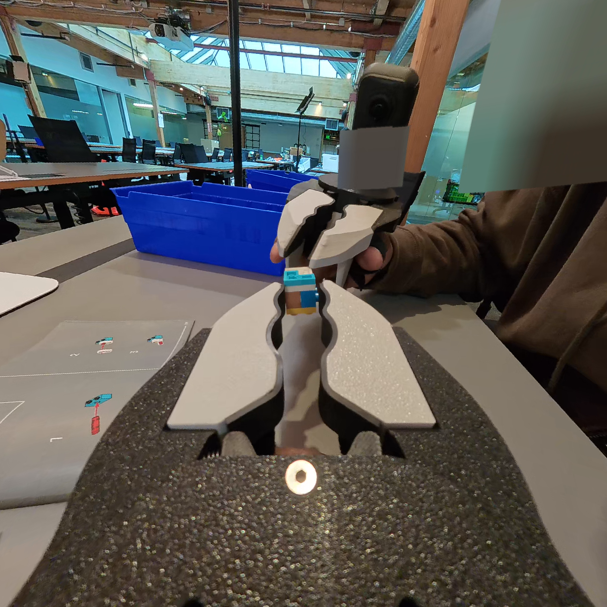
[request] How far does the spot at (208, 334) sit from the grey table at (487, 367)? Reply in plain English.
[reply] roughly 0.297 m
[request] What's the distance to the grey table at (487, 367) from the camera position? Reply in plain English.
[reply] Its depth is about 0.271 m.
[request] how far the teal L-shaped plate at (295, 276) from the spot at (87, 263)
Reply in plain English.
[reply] Just about 0.420 m.
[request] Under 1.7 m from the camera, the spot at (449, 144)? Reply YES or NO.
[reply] NO
